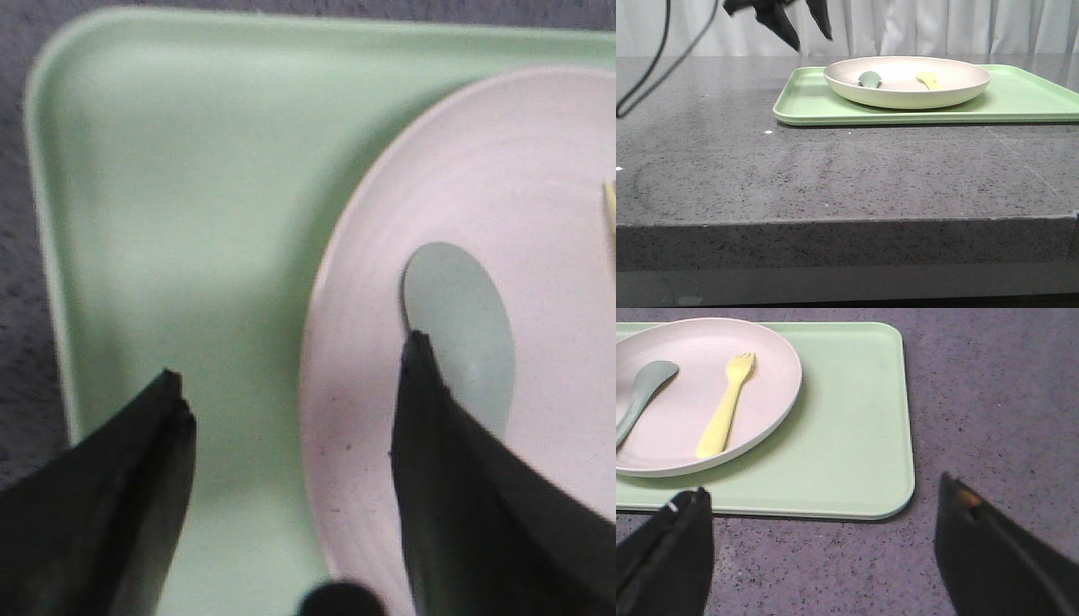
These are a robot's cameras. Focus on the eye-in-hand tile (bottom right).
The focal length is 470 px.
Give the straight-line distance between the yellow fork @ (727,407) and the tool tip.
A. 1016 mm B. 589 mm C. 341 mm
C.

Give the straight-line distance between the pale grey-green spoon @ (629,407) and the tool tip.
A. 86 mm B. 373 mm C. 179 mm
B.

